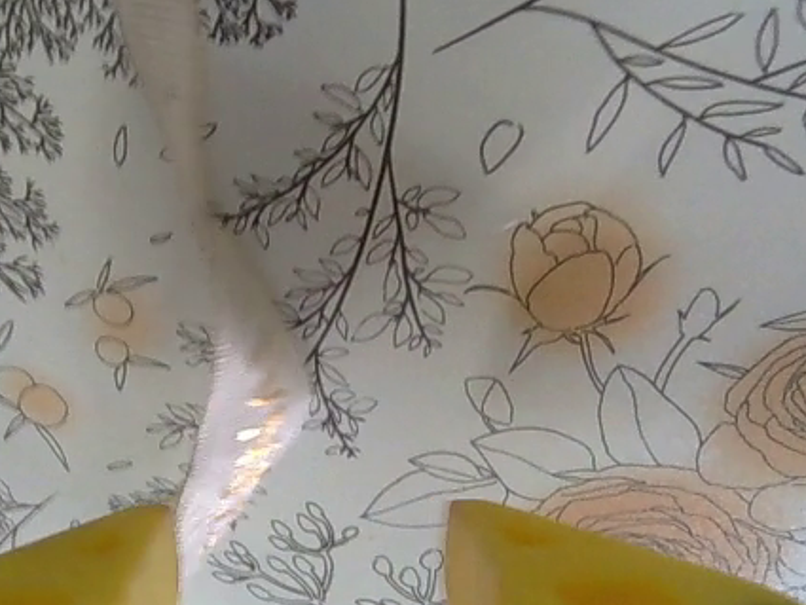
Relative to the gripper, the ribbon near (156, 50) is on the left.
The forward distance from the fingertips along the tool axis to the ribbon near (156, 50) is 2.3 cm.
